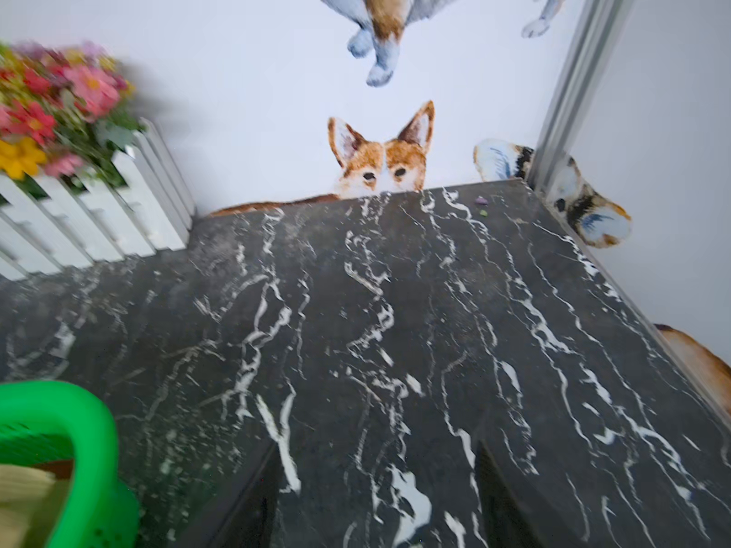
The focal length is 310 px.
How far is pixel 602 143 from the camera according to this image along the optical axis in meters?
0.37

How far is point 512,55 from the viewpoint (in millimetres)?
384

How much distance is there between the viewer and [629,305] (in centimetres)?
30.6

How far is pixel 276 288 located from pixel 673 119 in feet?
1.46

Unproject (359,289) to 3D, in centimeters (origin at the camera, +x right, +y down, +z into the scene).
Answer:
(-0.6, 1.6, 34.5)

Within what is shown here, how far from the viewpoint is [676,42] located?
279mm

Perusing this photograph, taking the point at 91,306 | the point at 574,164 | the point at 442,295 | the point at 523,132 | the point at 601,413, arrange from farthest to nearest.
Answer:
the point at 523,132 > the point at 574,164 > the point at 91,306 > the point at 442,295 > the point at 601,413

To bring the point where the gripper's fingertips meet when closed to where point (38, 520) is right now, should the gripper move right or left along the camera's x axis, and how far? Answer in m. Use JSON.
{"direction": "left", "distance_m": 0.172}

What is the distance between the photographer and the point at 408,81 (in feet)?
1.29

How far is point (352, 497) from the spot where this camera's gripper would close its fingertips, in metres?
0.16

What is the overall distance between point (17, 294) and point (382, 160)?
1.562ft

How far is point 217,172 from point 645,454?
54.4cm

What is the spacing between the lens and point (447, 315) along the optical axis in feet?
1.03

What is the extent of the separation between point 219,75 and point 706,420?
569 millimetres

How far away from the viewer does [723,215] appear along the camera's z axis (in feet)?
0.88

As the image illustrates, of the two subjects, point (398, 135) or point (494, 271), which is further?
point (398, 135)

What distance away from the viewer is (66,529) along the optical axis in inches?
5.77

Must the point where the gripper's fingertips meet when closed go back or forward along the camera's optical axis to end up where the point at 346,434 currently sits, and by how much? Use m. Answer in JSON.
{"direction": "forward", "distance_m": 0.153}

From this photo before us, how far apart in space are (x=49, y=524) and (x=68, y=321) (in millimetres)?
250

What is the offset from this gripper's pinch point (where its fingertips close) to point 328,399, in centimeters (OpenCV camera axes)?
(-3.7, 5.0, 17.2)

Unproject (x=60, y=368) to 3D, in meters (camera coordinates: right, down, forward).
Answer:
(-0.293, 0.085, 0.308)

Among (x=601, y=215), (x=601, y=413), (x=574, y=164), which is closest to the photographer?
(x=601, y=413)

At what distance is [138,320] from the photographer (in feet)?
1.11

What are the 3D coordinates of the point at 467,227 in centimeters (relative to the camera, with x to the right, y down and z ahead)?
(13.6, -5.8, 40.2)

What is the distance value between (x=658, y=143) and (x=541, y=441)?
0.31 m

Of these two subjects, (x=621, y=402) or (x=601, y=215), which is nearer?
(x=621, y=402)

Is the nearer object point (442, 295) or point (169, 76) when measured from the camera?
point (442, 295)
